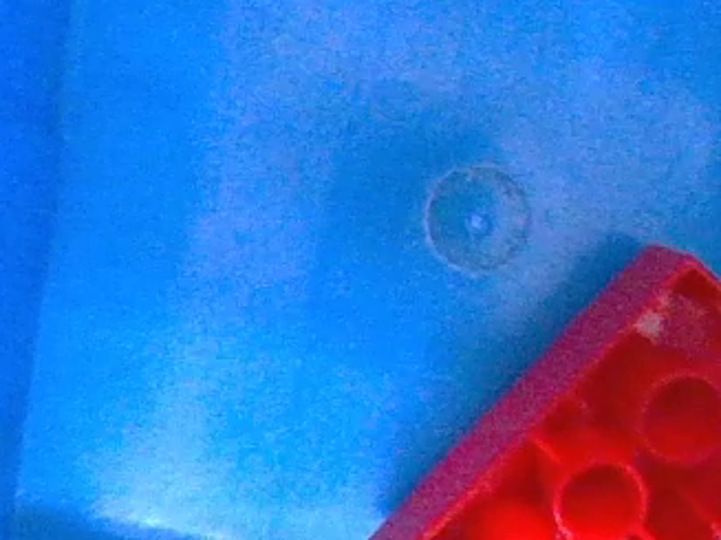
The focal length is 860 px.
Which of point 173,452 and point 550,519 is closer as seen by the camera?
point 550,519

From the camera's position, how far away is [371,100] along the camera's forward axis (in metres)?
0.13

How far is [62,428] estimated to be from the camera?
0.449ft

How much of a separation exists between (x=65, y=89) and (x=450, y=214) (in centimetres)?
5.9

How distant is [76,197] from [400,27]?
0.05m

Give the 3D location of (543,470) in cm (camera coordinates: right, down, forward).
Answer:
(2.5, 2.8, 11.6)

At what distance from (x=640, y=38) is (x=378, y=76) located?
0.04 m

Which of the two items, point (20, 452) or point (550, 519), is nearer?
point (550, 519)

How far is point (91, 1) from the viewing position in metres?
0.13

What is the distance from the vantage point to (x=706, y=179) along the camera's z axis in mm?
128

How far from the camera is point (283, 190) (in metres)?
0.13

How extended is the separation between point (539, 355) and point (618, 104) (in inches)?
1.55

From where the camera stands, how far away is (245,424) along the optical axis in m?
0.14

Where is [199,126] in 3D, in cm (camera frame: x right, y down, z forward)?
(-2.3, -2.1, 13.1)

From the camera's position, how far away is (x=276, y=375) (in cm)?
13.4

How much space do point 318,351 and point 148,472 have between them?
3.4 centimetres

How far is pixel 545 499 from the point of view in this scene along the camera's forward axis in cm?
11.5

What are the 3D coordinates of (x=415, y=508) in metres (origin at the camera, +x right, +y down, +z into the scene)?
(0.008, 0.036, 0.127)

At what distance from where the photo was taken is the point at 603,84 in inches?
5.01

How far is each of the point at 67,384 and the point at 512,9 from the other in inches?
3.47
